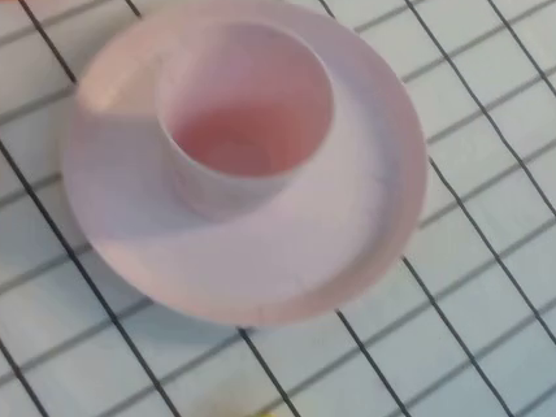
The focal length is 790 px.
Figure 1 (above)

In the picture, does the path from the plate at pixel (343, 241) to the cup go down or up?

Up.

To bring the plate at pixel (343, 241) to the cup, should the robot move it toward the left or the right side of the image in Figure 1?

Left.

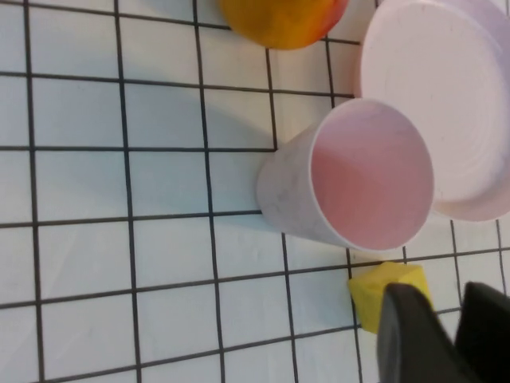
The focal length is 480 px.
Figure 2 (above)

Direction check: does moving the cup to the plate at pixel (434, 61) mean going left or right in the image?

Right.

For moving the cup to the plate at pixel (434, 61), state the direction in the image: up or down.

Up.

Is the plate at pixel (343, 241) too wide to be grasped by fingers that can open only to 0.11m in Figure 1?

Yes.

